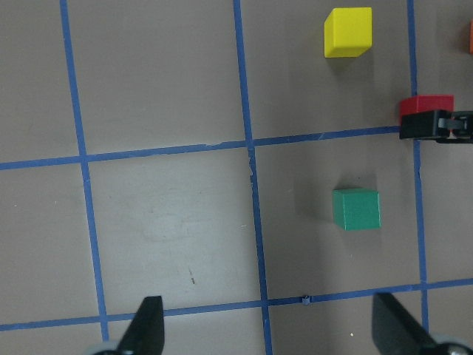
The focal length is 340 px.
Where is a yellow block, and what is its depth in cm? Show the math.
Position in the image: (349, 25)
Endpoints: (324, 32), (372, 32)
Apparent size = 372 − 324 = 48 px
Actual size ≈ 6.0 cm
Distance from the camera = focal length × actual size / apparent size = 340 × 6.0 / 48 = 42.5 cm
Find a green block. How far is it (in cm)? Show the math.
Position in the image: (357, 212)
Endpoints: (333, 210), (379, 207)
Apparent size = √((379 − 333)² + (210 − 207)²) = 46 px
Actual size ≈ 6.0 cm
Distance from the camera = focal length × actual size / apparent size = 340 × 6.0 / 46 = 44.3 cm
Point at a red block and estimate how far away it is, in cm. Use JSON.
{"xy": [417, 103], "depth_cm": 44.2}
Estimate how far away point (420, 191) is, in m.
0.500
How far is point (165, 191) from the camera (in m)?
0.493
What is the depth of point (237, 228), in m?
0.499
